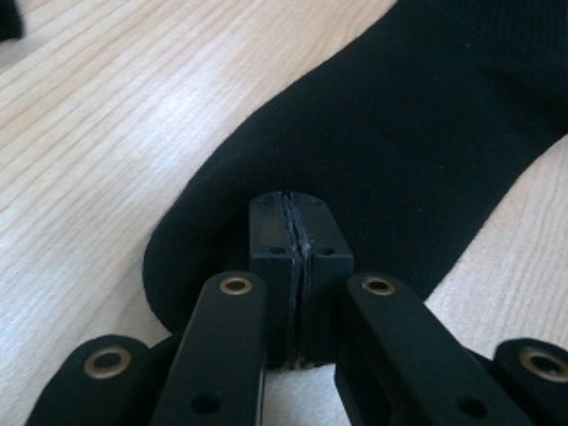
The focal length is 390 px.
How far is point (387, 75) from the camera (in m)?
0.14
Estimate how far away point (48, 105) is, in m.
0.12
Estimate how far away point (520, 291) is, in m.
0.12
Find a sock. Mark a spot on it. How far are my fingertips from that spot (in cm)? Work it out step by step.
Where the fingertips would meet: at (281, 238), depth ≈ 11.4 cm
Sock: at (407, 132), depth ≈ 13.5 cm
Ahead = object depth − fingertip depth = 13.5 − 11.4 = 2.1 cm
Right of the fingertips ≈ 4.6 cm
Down from the fingertips ≈ -3.6 cm
Total distance = √(ahead² + right² + down²) = √(2.1² + 4.6² + (-3.6)²) = 6.2 cm
